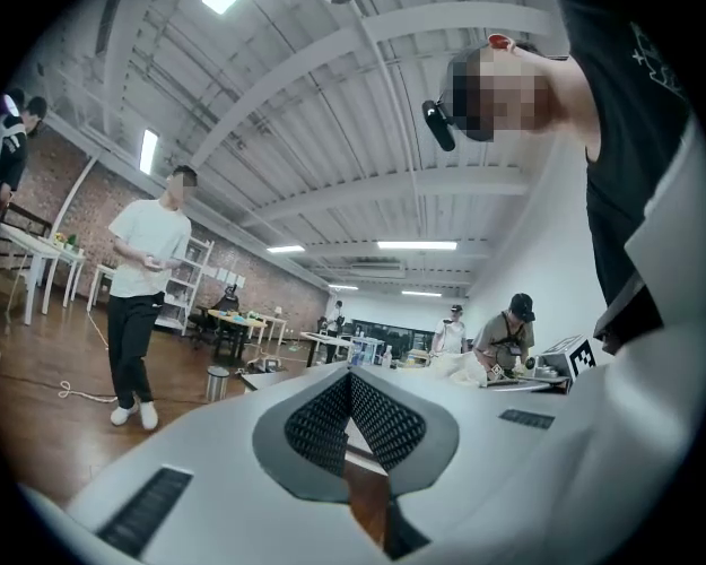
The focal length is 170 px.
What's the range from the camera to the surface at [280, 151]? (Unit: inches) around 72 inches
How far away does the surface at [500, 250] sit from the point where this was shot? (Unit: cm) around 236 centimetres
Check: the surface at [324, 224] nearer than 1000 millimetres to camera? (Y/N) N
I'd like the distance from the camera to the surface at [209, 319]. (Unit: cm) around 249 centimetres
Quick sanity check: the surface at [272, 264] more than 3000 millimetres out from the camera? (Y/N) Y
